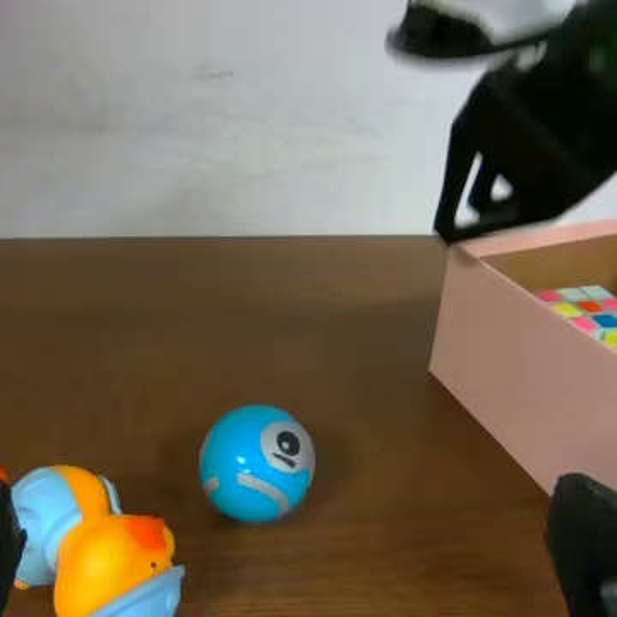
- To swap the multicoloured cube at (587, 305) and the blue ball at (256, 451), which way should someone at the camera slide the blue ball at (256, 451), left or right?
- Right
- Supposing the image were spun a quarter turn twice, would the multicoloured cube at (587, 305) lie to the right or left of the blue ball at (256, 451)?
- Left
